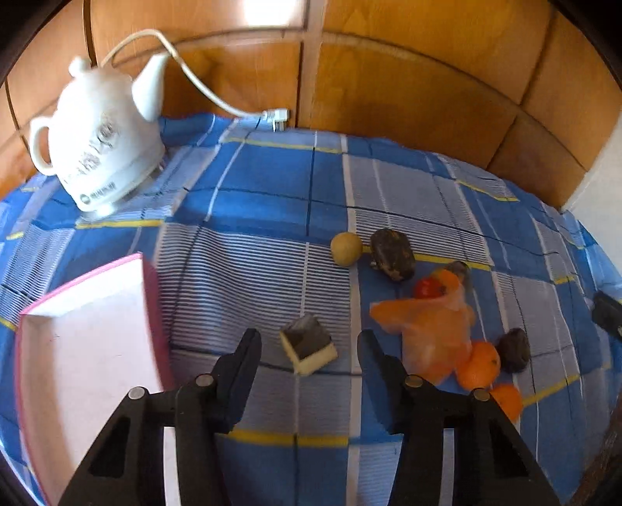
Give me the width of the small yellow fruit, please. Answer in a sentence. It measures about 2.6 centimeters.
